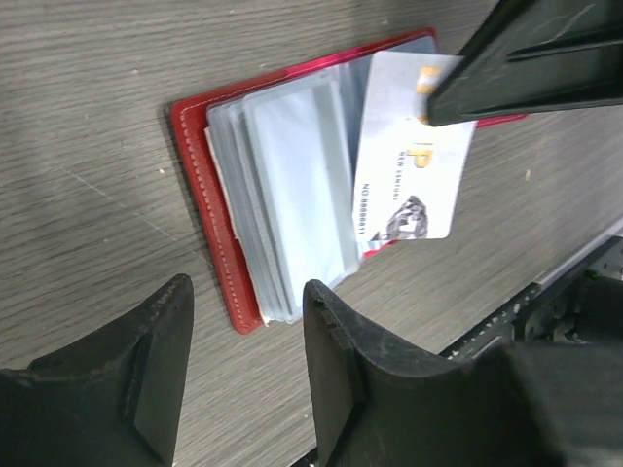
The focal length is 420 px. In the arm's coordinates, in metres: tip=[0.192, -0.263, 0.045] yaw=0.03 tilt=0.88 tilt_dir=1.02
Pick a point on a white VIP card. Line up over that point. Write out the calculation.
White VIP card: at (412, 153)
Going straight down, the gripper lands at: (203, 267)
Error right in the picture ~ 0.096 m
Error up in the picture ~ 0.048 m
Picture right, in the arm's axes = (cos(yaw), sin(yaw)) = (cos(0.03), sin(0.03)) = (1.000, 0.030)
Picture up, in the arm's axes = (-sin(yaw), cos(yaw)) = (-0.030, 1.000)
Move = error right * picture right + error up * picture up = 0.096 * (1.000, 0.030) + 0.048 * (-0.030, 1.000) = (0.095, 0.051) m
Goal = tip + move = (0.192, -0.263) + (0.095, 0.051) = (0.287, -0.212) m
Distance to move = sqrt(0.095**2 + 0.051**2) = 0.108 m
Lined up before moving (within 0.02 m)? 0.108 >= 0.02, so no
